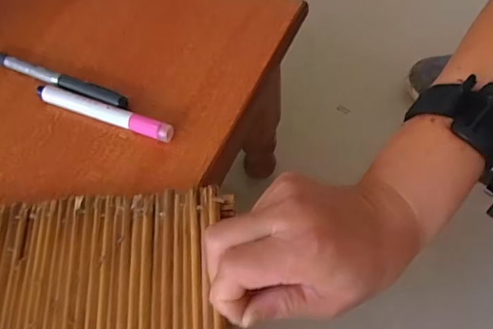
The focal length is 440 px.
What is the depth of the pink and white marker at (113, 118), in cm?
33.0
